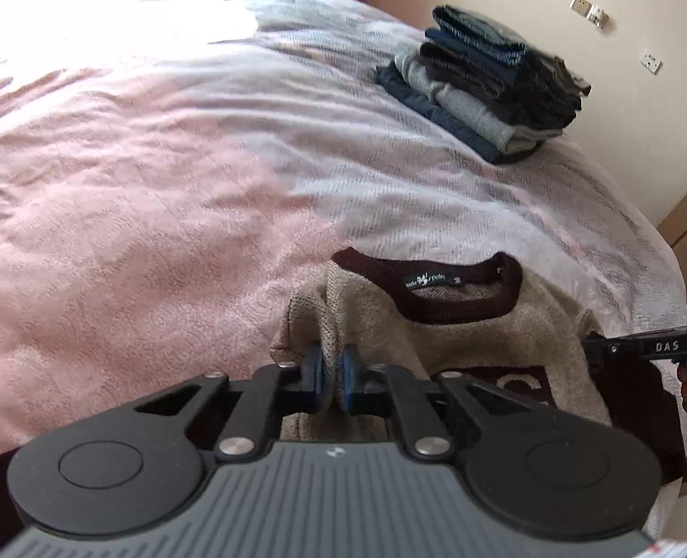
how far away is the beige sweater @ (457, 338) from the camera in this shot
Use centimetres. Number only.

19.0

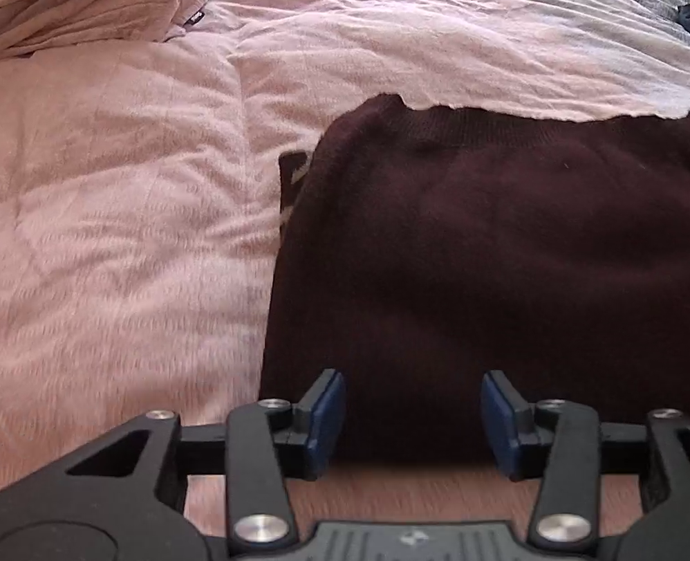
how far away is the pink bed cover @ (68, 246) from the camera in this shot
Use centimetres. Number only.

28.7

